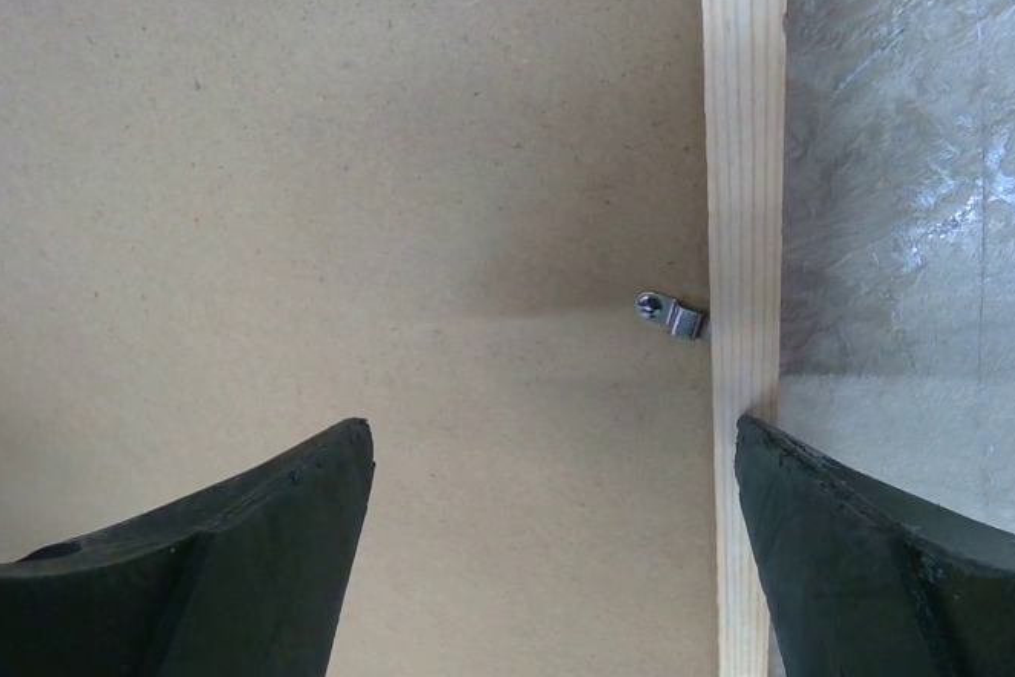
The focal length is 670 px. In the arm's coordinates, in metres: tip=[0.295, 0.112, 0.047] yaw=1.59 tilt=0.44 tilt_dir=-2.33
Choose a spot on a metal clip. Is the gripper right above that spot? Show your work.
Metal clip: pixel (659, 308)
Going straight down, the gripper lands at: (594, 357)
Offset right in the image: about 0.016 m
Offset up in the image: about 0.018 m
Image right, in the arm's axes = (cos(yaw), sin(yaw)) = (cos(1.59), sin(1.59)) = (-0.019, 1.000)
Image up, in the arm's axes = (-sin(yaw), cos(yaw)) = (-1.000, -0.019)
Move = offset right * image right + offset up * image up = 0.016 * (-0.019, 1.000) + 0.018 * (-1.000, -0.019) = (-0.018, 0.016) m
New position = tip + move = (0.295, 0.112) + (-0.018, 0.016) = (0.277, 0.128) m
Length of the move = sqrt((-0.018)^2 + 0.016^2) = 0.024 m
Lined up (within 0.02 m)? 0.024 >= 0.02, so no
